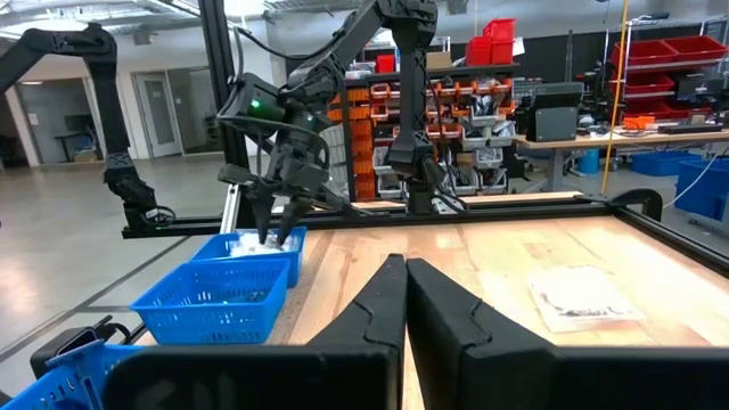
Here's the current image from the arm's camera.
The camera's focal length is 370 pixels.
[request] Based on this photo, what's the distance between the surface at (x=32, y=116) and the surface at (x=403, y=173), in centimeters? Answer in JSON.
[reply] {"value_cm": 621.6}
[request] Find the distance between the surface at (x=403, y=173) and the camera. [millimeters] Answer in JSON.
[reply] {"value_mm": 725}
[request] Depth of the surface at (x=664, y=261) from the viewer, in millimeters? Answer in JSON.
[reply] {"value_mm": 517}
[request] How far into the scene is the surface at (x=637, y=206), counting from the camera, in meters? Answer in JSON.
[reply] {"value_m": 0.683}
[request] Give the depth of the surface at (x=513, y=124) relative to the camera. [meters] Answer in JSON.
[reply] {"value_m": 2.061}
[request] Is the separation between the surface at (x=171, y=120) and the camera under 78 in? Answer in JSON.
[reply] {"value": false}
